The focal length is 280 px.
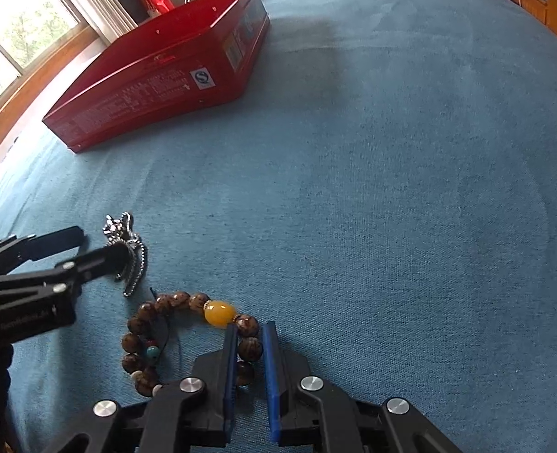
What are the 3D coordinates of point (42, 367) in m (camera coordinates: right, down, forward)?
(-0.187, 0.108, 0.142)

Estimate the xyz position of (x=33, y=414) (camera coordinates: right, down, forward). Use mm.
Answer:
(-197, 147, 121)

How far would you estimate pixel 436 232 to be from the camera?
0.126m

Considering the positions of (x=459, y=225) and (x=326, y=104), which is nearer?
(x=459, y=225)

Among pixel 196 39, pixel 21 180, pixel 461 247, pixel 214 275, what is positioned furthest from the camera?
pixel 21 180

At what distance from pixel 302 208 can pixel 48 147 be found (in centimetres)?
46.3

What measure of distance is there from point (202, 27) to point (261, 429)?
472 mm

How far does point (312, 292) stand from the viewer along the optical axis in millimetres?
128

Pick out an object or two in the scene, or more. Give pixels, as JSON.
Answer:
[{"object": "brown bead bracelet", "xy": [168, 301]}]

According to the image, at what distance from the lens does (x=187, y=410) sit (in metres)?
0.062

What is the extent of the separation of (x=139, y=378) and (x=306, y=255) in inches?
4.21

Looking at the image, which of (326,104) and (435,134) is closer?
(435,134)

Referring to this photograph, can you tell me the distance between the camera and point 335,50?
0.759ft

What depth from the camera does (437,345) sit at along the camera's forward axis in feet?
0.335

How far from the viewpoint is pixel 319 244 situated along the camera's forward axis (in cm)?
13.9

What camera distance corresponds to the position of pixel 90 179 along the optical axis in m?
0.233

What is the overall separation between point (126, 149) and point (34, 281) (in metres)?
0.172

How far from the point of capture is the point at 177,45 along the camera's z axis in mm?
172
